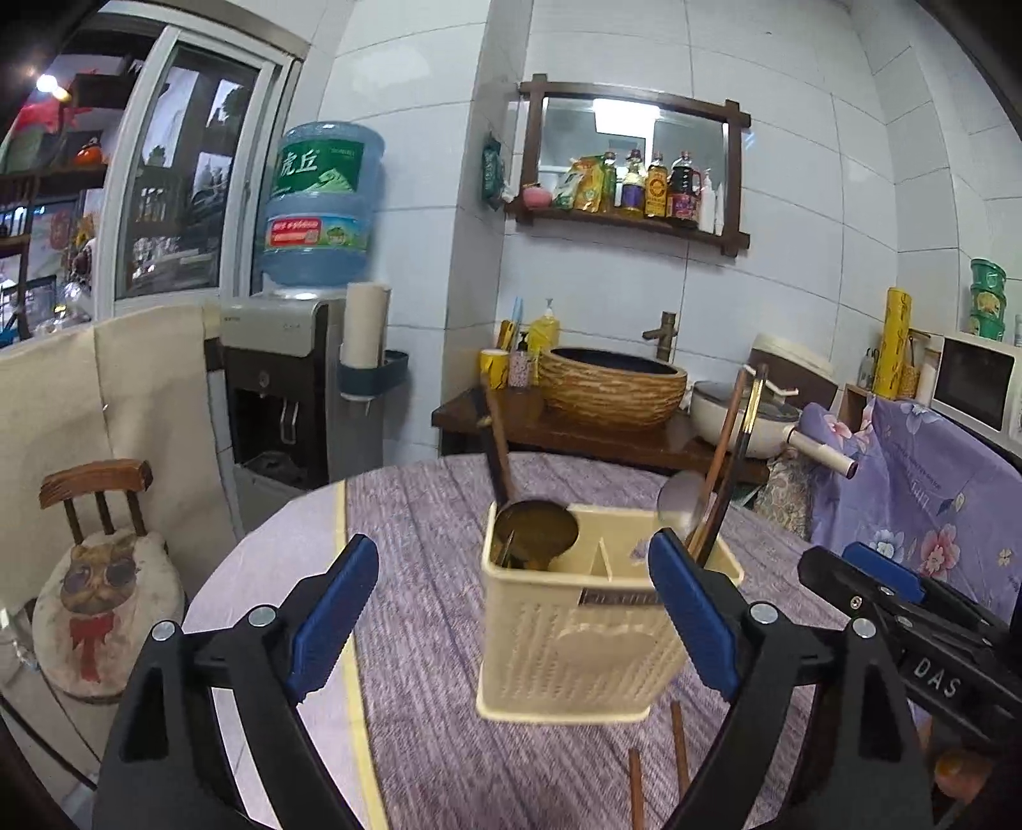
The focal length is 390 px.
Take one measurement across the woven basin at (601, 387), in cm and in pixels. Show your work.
Actual span ≈ 33.7 cm
Edge pixels: (539, 377), (680, 400)
Span in the image = √((680 − 539)² + (400 − 377)²) = 143 px
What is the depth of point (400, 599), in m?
0.33
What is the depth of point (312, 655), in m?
0.07
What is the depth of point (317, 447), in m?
0.75
